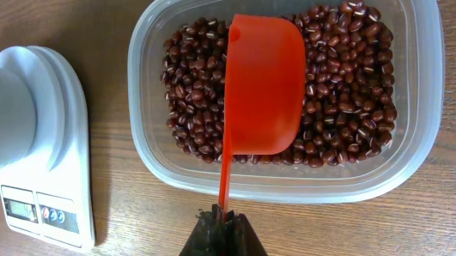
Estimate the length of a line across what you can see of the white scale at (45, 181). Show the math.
Physical span ~ 21.9 cm
Edge pixels: (36, 47), (48, 241)
Apparent span = sqrt((48 - 36)**2 + (241 - 47)**2) = 194 px
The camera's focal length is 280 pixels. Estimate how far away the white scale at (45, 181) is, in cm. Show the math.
Depth = focal length * physical span / apparent span = 280 * 21.9 / 194 = 31.6 cm
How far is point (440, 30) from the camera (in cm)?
10.6
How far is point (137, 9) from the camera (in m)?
0.27
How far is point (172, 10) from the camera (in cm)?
16.6
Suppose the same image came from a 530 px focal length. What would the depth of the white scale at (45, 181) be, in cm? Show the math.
Depth = focal length * physical span / apparent span = 530 * 21.9 / 194 = 59.8 cm
